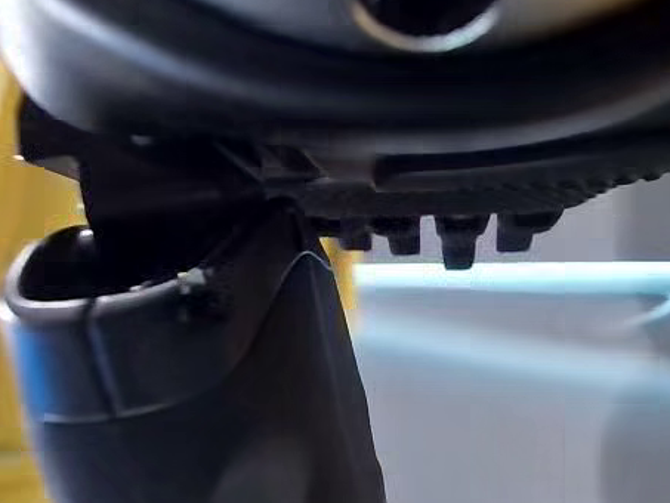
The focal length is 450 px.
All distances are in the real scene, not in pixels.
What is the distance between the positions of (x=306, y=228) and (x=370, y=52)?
3.2 centimetres

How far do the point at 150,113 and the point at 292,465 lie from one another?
0.051m

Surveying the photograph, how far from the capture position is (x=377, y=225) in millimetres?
107

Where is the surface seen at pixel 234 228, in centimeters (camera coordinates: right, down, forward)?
(-1.4, -0.3, 6.5)

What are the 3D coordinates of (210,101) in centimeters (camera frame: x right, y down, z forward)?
(-1.4, -1.7, 5.5)

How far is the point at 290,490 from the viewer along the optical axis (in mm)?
65

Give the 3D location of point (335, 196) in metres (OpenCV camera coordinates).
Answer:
(0.000, -0.009, 0.078)

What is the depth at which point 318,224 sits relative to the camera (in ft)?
0.328

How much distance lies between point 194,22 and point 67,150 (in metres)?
0.029

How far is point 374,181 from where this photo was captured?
67mm

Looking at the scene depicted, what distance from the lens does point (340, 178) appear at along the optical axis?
0.069m

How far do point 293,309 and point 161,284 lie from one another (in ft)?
0.065

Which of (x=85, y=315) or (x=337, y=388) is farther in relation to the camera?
(x=337, y=388)

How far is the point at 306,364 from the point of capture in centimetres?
7.0

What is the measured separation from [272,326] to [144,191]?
2.5 centimetres

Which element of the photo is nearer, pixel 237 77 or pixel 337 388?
pixel 237 77

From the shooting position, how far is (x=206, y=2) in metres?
0.049

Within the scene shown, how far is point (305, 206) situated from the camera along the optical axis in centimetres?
8.2

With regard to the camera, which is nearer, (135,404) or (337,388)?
(135,404)

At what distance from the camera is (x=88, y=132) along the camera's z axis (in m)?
0.068
